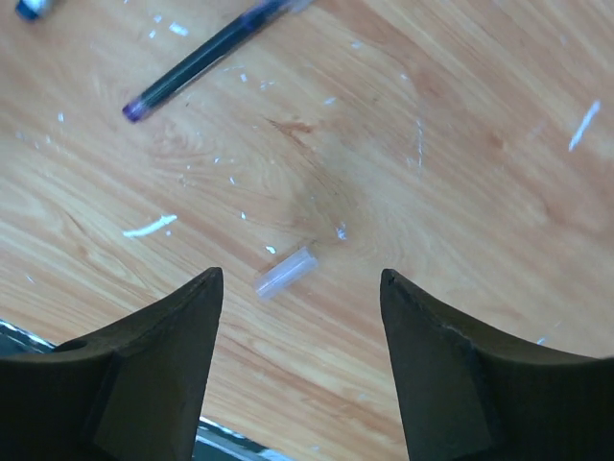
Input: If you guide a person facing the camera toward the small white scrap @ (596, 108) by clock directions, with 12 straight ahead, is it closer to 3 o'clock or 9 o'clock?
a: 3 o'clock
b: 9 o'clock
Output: b
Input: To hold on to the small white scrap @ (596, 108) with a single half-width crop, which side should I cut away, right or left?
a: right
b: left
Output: b
